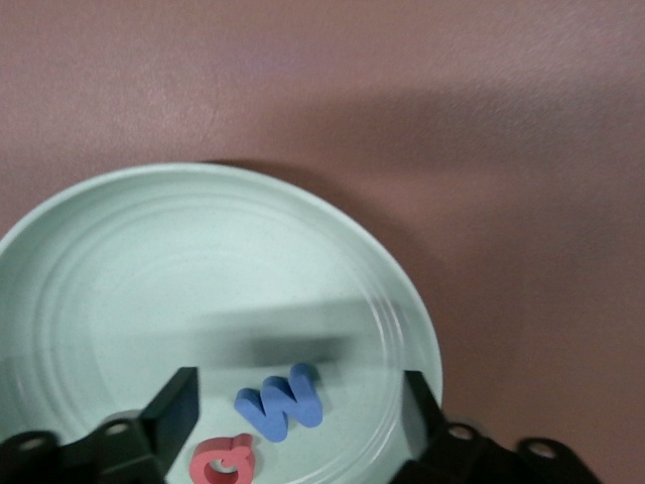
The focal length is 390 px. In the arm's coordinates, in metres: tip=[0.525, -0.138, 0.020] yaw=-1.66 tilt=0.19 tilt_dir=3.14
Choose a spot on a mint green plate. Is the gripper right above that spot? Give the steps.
Mint green plate: at (153, 269)
Where the gripper would land: (303, 365)
Offset right in the picture ≈ -0.066 m
Offset up in the picture ≈ 0.048 m
Picture right, in the arm's axes = (cos(yaw), sin(yaw)) = (cos(-1.66), sin(-1.66)) = (-0.089, -0.996)
Picture up, in the arm's axes = (-sin(yaw), cos(yaw)) = (0.996, -0.089)
Move = offset right × picture right + offset up × picture up = -0.066 × (-0.089, -0.996) + 0.048 × (0.996, -0.089) = (0.054, 0.061) m
New position = tip + move = (0.525, -0.138) + (0.054, 0.061) = (0.579, -0.077) m
Distance to move = √(0.054² + 0.061²) = 0.081 m
Lined up (within 0.02 m)? 0.081 ≥ 0.02, so no
